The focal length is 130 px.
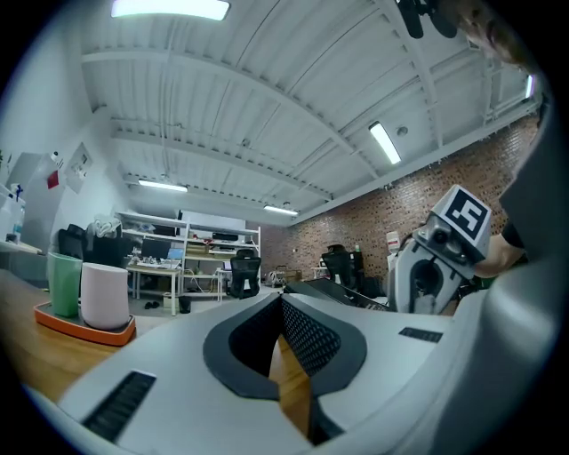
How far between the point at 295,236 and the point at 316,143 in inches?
143.57

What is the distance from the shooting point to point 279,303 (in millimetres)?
97

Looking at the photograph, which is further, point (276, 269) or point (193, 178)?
point (276, 269)

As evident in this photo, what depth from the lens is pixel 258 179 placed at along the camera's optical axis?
3289 millimetres

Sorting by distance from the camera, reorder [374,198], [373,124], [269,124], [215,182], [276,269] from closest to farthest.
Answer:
[373,124] → [269,124] → [374,198] → [215,182] → [276,269]

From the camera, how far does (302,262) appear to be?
475.4 centimetres

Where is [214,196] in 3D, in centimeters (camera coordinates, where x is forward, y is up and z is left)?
(369.6, 88.8, 206.0)

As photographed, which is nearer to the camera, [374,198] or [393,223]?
[393,223]

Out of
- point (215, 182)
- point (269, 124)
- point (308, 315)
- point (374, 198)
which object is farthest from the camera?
point (215, 182)

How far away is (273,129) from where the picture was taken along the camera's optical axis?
1.94m

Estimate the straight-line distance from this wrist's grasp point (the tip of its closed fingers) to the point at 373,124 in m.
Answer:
2.26

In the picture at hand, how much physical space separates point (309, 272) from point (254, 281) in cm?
265.2

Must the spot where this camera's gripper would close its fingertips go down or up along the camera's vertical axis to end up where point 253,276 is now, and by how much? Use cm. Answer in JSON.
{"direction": "down", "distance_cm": 81.3}

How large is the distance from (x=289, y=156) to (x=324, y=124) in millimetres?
1026

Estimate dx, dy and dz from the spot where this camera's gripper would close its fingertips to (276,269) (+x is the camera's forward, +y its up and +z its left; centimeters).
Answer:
(581.1, -191.0, 36.6)

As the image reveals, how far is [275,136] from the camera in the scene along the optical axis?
208.1 cm

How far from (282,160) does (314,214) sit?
93.35 inches

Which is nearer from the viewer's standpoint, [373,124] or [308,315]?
[308,315]

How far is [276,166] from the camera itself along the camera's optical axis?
2874mm

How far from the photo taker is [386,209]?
2.64 meters

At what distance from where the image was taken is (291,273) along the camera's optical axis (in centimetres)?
503.2

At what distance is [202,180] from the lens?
3.15m

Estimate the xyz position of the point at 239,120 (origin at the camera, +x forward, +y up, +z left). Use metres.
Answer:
(1.719, 1.661, 0.691)

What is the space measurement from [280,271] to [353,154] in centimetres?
492.7

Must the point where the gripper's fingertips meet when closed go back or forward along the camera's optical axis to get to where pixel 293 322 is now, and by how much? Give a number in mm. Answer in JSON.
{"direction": "back", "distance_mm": 28}

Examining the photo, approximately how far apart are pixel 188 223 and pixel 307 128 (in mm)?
3355

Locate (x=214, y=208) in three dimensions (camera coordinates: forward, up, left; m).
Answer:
(4.147, 0.604, 2.293)
